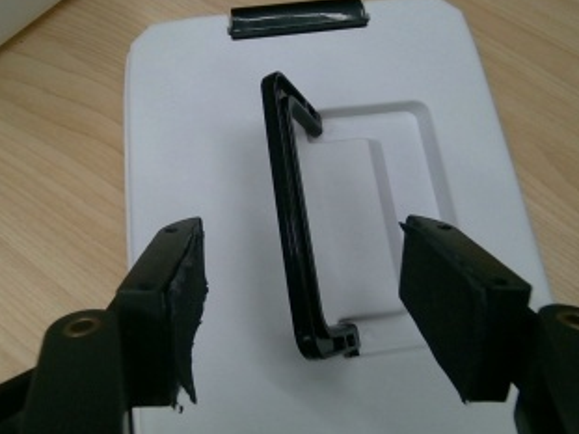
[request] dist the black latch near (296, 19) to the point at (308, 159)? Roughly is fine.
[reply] 8 cm
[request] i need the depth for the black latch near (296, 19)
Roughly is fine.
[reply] 20 cm
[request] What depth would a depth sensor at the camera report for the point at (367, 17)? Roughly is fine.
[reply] 20 cm
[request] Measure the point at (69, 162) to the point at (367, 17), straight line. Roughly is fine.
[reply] 17 cm
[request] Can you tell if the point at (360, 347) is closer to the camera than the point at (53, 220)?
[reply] yes
